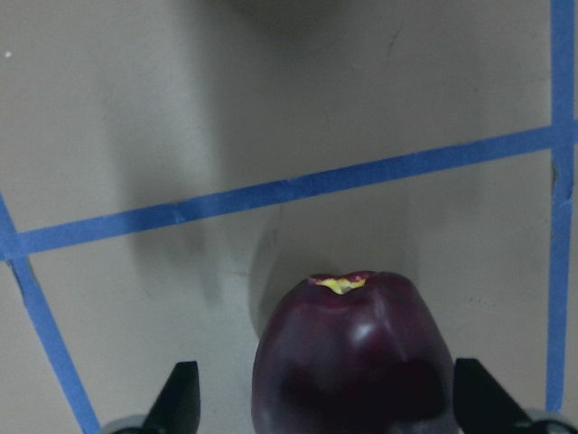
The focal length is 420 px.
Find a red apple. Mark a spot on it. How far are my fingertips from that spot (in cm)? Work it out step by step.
Where the fingertips would meet: at (323, 369), depth ~ 16.0 cm
Red apple: at (354, 361), depth ~ 14.8 cm
Ahead = object depth - fingertip depth = 14.8 - 16.0 = -1.2 cm
Right of the fingertips ~ 1.0 cm
Down from the fingertips ~ -0.7 cm
Straight-line distance = sqrt(ahead**2 + right**2 + down**2) = sqrt((-1.2)**2 + 1.0**2 + (-0.7)**2) = 1.7 cm
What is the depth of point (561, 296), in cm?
20.8
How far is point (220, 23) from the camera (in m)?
0.154
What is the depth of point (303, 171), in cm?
17.5
